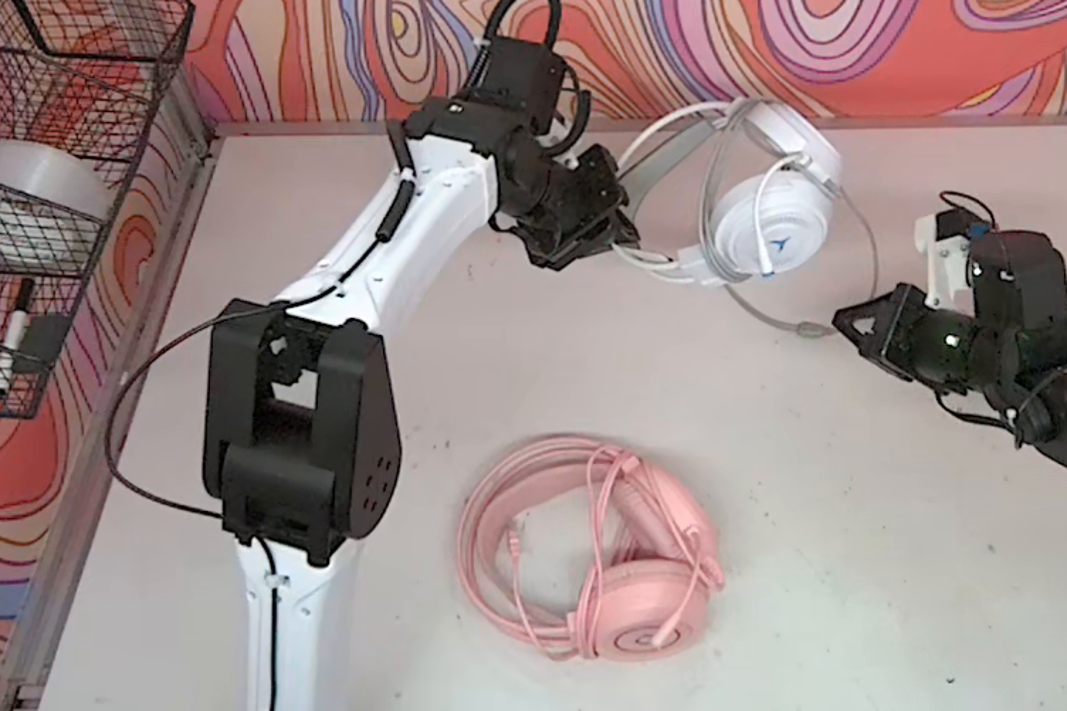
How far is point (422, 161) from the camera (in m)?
0.68
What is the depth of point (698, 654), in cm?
84.9
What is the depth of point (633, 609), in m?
0.78
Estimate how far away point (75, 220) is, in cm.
72.6
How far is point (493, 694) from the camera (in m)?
0.83
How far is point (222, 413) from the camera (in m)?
0.56
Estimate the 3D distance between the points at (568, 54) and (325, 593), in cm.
75.2
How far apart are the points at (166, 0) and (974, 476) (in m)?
0.82
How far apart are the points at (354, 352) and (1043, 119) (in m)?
1.02
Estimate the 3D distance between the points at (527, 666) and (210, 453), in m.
0.38
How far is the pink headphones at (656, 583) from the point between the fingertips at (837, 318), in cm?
28.4
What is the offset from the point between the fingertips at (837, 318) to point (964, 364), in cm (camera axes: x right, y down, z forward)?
7.5, 2.4, -12.3
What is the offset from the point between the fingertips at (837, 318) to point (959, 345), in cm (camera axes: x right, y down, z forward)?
6.9, 0.9, -13.2
